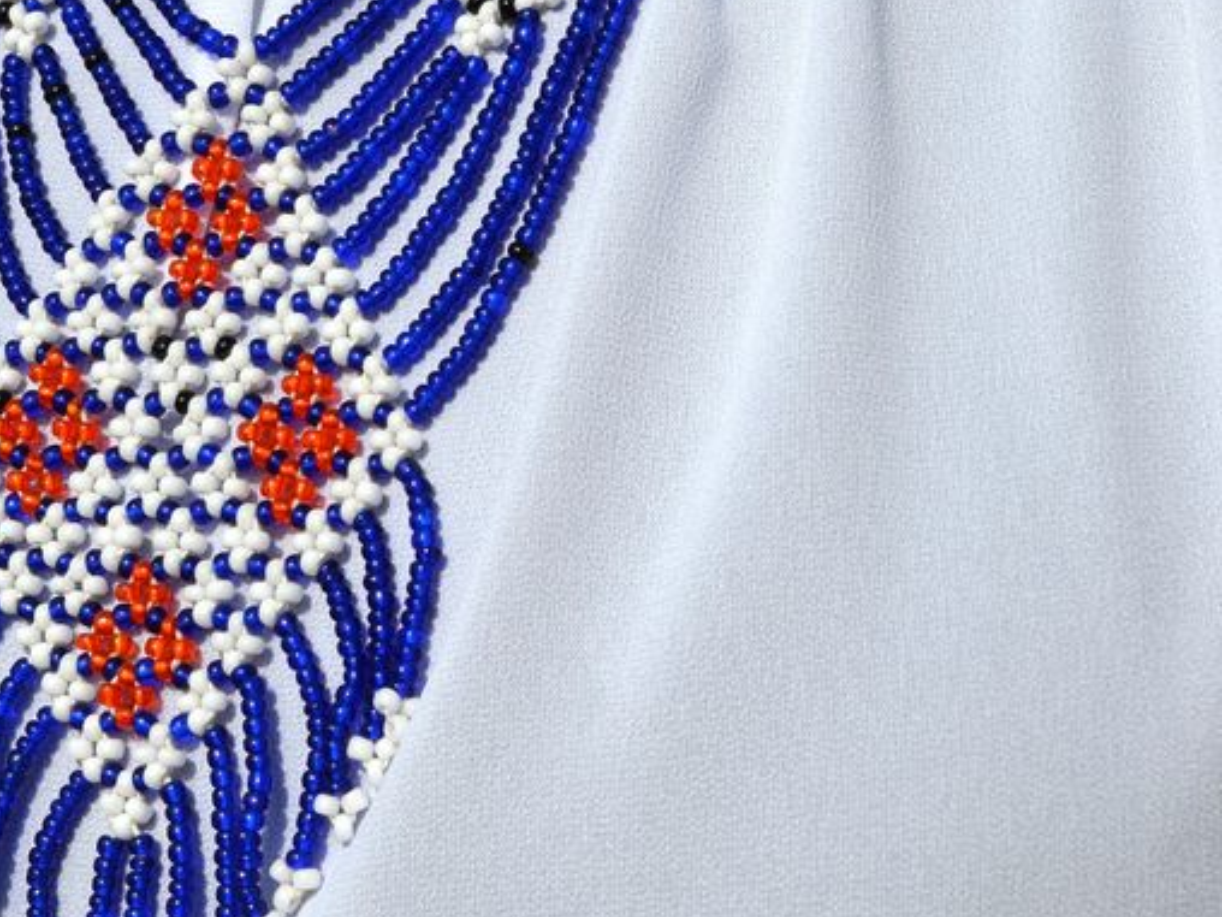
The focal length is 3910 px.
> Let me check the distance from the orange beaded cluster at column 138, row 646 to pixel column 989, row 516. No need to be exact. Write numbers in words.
Eleven centimetres
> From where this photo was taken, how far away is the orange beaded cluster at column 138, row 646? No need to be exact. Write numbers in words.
Forty-nine centimetres
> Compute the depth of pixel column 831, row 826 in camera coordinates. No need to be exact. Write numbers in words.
Forty-five centimetres
